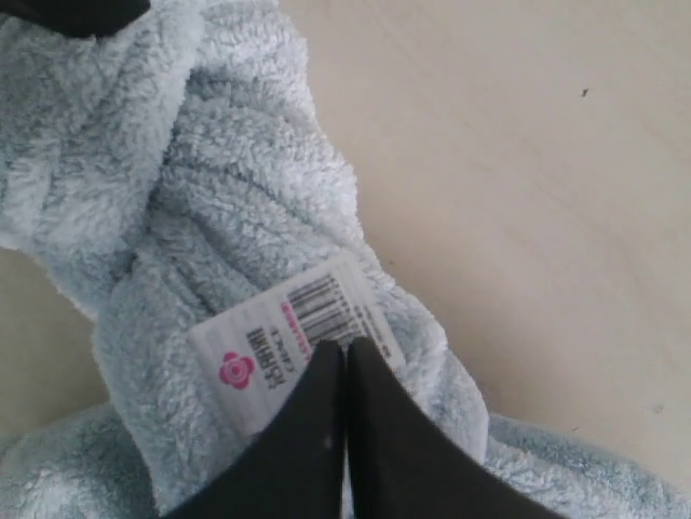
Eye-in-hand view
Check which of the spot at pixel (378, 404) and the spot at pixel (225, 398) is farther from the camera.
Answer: the spot at pixel (225, 398)
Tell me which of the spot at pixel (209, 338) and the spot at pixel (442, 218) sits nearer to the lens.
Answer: the spot at pixel (209, 338)
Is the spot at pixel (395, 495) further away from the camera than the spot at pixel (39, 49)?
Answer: no
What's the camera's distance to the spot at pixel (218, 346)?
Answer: 12.8 cm
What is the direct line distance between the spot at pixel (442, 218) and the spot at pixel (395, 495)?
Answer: 14.9 cm
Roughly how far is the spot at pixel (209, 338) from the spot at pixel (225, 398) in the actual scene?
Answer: 1.4 cm
